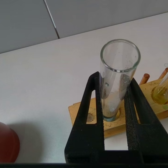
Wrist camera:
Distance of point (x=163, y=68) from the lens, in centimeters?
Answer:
26.9
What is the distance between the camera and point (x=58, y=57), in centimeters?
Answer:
31.0
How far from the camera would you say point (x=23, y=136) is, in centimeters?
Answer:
24.9
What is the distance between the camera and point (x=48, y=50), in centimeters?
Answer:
32.1
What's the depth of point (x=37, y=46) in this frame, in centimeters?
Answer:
32.9
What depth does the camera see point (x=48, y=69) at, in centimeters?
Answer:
30.0
